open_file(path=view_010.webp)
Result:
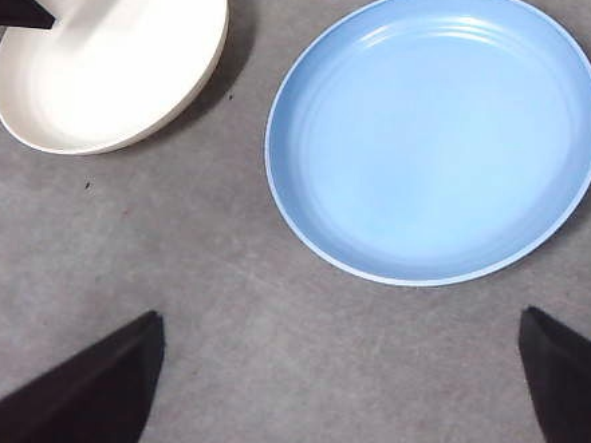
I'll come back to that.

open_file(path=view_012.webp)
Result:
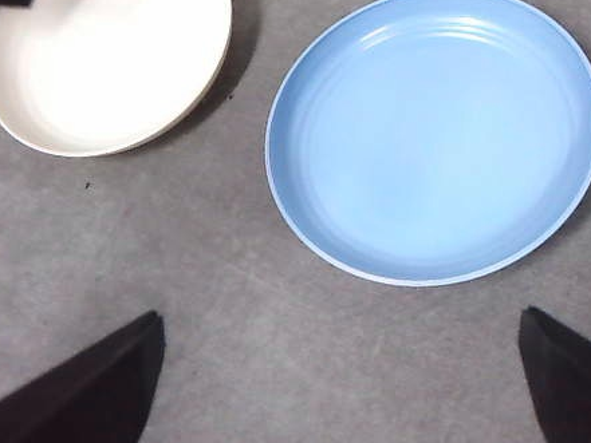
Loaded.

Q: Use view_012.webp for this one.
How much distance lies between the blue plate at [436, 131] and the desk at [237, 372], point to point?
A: about 189 mm
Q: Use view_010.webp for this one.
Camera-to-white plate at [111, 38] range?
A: about 494 mm
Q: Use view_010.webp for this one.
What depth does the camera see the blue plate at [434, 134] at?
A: about 370 mm
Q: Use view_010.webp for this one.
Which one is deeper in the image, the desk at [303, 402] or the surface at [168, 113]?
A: the surface at [168, 113]
